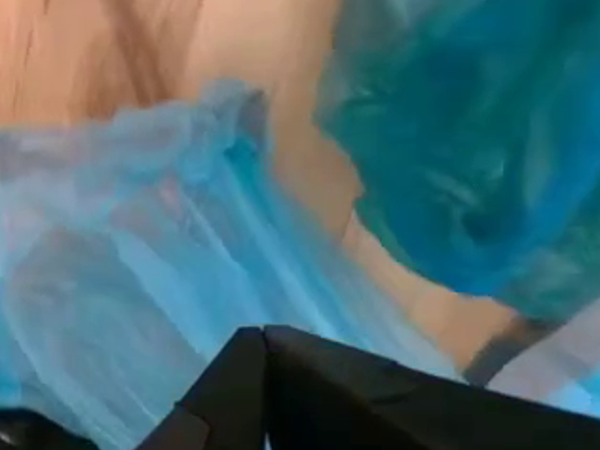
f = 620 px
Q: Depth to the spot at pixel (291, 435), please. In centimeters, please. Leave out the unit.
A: 8.5
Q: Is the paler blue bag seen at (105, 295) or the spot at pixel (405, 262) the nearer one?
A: paler blue bag seen at (105, 295)
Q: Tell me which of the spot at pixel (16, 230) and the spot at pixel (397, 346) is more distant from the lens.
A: spot at pixel (397, 346)
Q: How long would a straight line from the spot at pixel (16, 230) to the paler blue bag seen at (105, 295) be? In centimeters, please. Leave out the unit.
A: 3.9
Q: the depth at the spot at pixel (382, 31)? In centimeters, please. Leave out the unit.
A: 27.2
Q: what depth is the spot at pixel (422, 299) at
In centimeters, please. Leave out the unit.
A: 30.3
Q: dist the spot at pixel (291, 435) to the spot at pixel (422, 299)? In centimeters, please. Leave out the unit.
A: 22.6
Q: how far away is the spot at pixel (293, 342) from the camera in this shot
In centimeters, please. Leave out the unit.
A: 9.5
